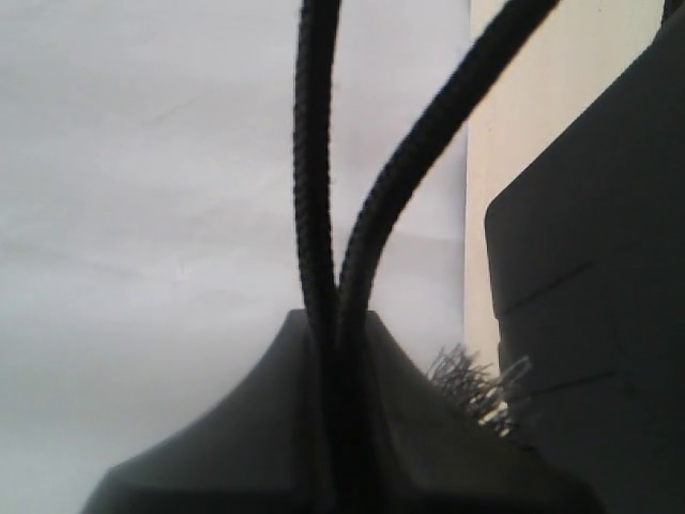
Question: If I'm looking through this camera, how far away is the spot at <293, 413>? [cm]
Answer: 7.3 cm.

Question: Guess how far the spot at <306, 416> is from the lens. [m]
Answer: 0.073 m.

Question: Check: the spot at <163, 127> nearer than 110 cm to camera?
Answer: Yes.

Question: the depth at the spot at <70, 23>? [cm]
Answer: 47.5 cm.

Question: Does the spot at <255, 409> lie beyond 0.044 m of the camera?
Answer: Yes.

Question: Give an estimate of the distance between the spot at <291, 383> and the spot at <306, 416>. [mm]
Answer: 10 mm.

